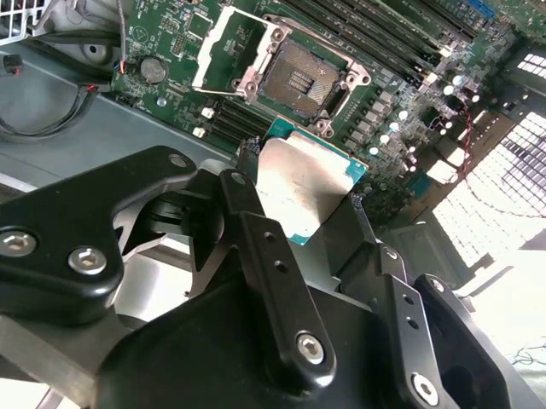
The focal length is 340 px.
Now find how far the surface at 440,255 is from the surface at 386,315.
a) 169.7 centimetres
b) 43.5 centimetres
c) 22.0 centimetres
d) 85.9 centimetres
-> c
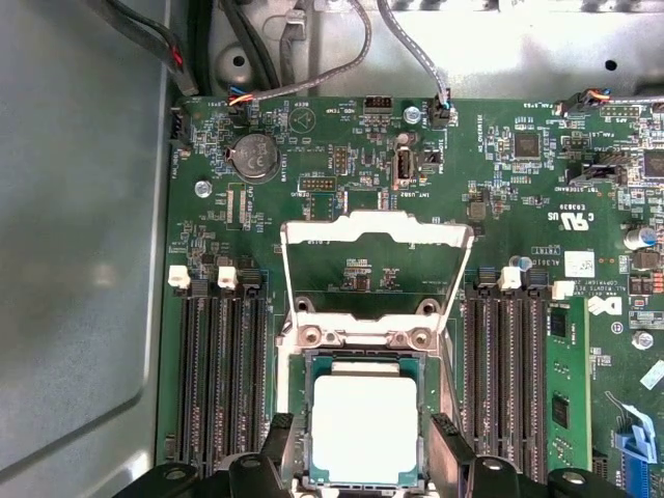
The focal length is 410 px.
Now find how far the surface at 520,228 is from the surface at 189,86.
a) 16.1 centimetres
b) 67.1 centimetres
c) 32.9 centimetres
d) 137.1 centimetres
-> a
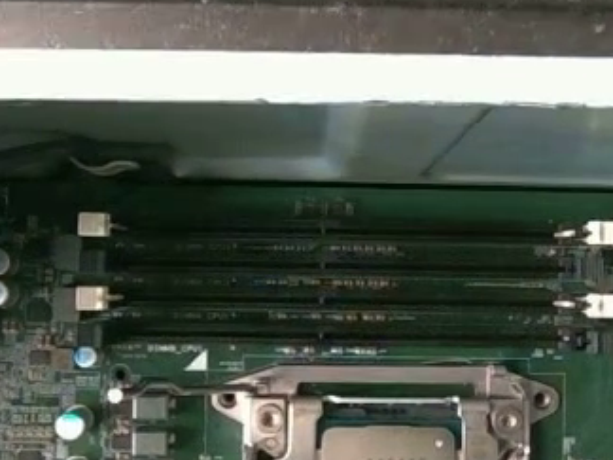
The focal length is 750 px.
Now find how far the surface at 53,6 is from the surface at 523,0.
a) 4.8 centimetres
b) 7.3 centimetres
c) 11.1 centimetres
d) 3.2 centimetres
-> a
